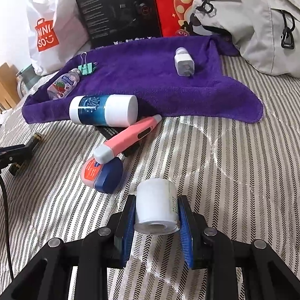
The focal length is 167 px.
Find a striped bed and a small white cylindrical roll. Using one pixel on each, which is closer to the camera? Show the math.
Striped bed: at (276, 176), depth ≈ 12.7 cm
Small white cylindrical roll: at (156, 203), depth ≈ 9.8 cm
Comparison: 9.8 < 12.7
Closer: small white cylindrical roll
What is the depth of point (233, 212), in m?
0.119
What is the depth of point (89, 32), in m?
0.344
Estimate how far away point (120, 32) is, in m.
0.342
